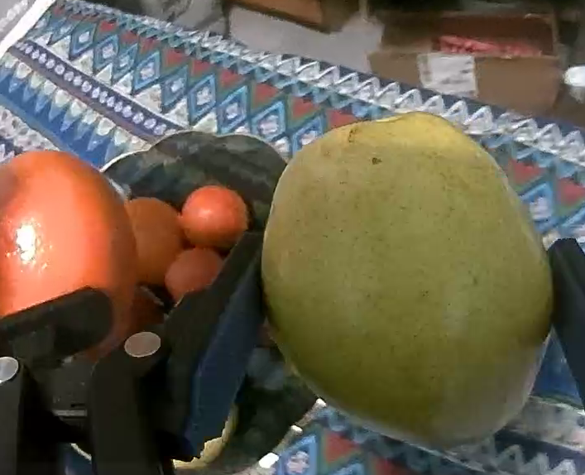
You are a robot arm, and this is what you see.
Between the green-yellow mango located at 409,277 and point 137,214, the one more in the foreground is the green-yellow mango located at 409,277.
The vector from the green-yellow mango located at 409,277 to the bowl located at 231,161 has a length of 0.293 m.
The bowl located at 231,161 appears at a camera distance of 0.369 m.
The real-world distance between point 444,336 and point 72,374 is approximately 0.068 m.
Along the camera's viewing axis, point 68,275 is 0.141 m out.
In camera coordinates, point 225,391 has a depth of 0.094 m.
